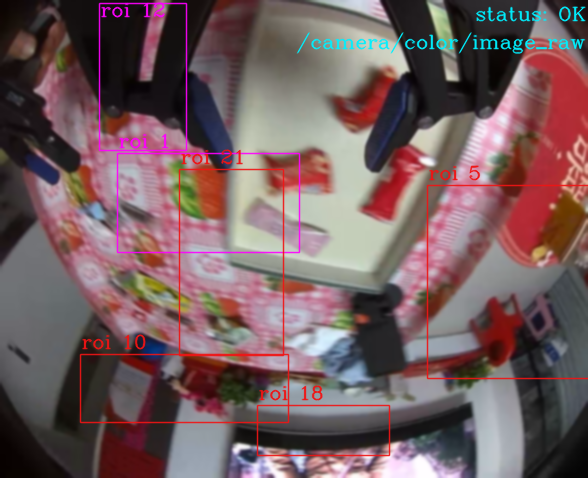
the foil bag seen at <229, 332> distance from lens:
39.5 centimeters
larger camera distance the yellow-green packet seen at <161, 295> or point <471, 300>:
point <471, 300>
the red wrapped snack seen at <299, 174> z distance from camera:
20.8 centimeters
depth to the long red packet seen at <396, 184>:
20.6 centimeters
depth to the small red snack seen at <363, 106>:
16.7 centimeters
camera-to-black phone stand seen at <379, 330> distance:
27.9 centimeters
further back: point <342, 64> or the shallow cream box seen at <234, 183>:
the shallow cream box seen at <234, 183>
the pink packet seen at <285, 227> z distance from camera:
25.2 centimeters
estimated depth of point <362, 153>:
20.9 centimeters
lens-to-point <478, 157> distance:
19.1 centimeters
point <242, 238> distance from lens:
28.6 centimeters
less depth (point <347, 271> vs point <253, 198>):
point <253, 198>
